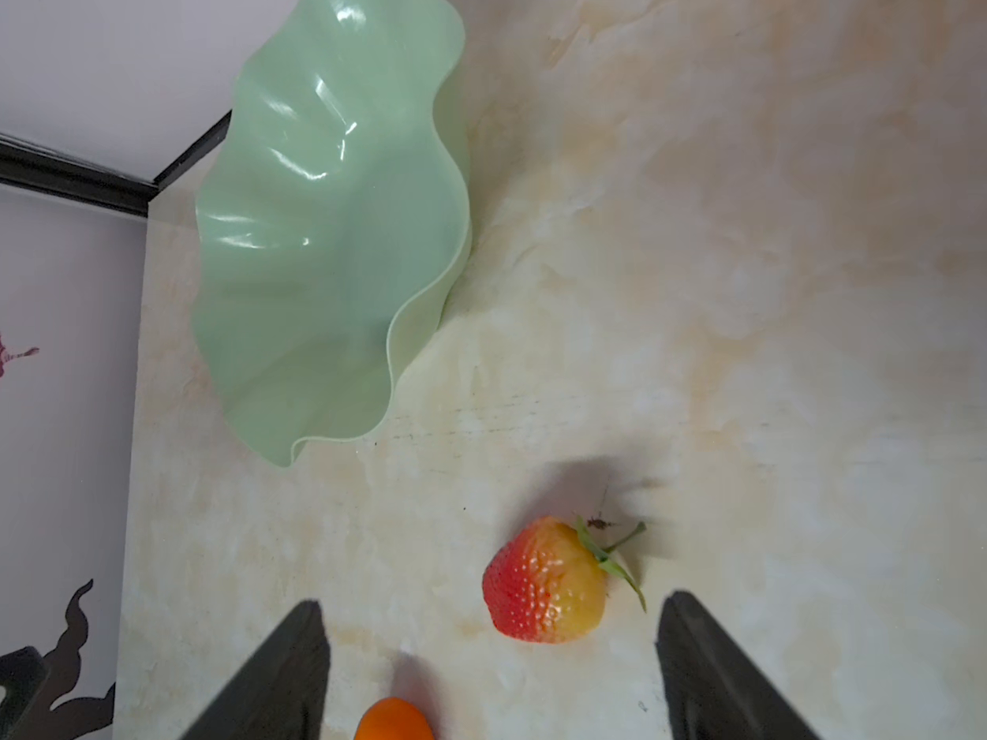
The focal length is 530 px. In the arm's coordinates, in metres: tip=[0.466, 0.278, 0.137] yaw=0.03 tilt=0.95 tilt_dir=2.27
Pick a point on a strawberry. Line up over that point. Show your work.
Strawberry: at (547, 573)
Going straight down, the gripper lands at: (714, 540)
Offset right in the picture ≈ -0.048 m
Offset up in the picture ≈ -0.011 m
Picture right, in the arm's axes = (cos(yaw), sin(yaw)) = (cos(0.03), sin(0.03)) = (1.000, 0.030)
Picture up, in the arm's axes = (-sin(yaw), cos(yaw)) = (-0.030, 1.000)
Move = offset right * picture right + offset up * picture up = -0.048 * (1.000, 0.030) + (-0.011) * (-0.030, 1.000) = (-0.048, -0.012) m
New position = tip + move = (0.466, 0.278) + (-0.048, -0.012) = (0.418, 0.266) m
Distance to move = sqrt((-0.048)^2 + (-0.012)^2) = 0.049 m
Lined up before moving (within 0.02 m)? 0.049 >= 0.02, so no
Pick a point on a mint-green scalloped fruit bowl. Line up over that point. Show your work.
Mint-green scalloped fruit bowl: at (332, 195)
Going straight down, the gripper lands at: (714, 540)
Offset right in the picture ≈ -0.230 m
Offset up in the picture ≈ 0.189 m
Picture right, in the arm's axes = (cos(yaw), sin(yaw)) = (cos(0.03), sin(0.03)) = (1.000, 0.030)
Picture up, in the arm's axes = (-sin(yaw), cos(yaw)) = (-0.030, 1.000)
Move = offset right * picture right + offset up * picture up = -0.230 * (1.000, 0.030) + 0.189 * (-0.030, 1.000) = (-0.236, 0.182) m
New position = tip + move = (0.466, 0.278) + (-0.236, 0.182) = (0.230, 0.460) m
Distance to move = sqrt((-0.236)^2 + 0.182^2) = 0.298 m
Lined up before moving (within 0.02 m)? 0.298 >= 0.02, so no
